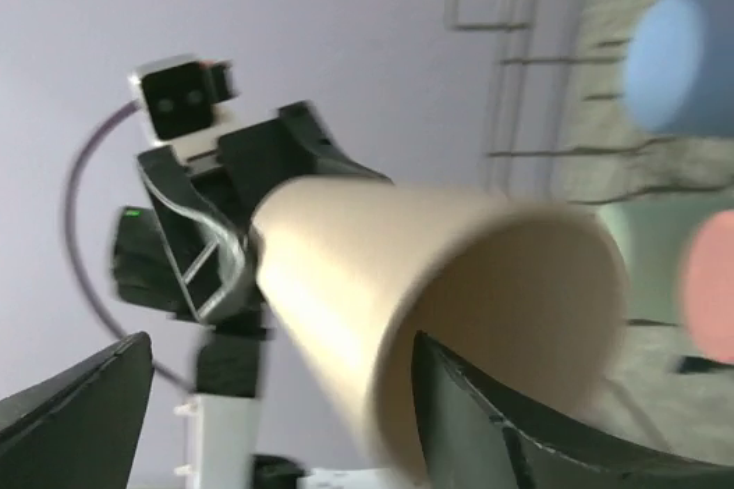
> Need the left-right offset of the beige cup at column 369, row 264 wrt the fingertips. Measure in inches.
0.9 right
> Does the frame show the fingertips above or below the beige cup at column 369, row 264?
below
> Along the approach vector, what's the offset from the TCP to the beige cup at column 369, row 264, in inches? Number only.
0.6
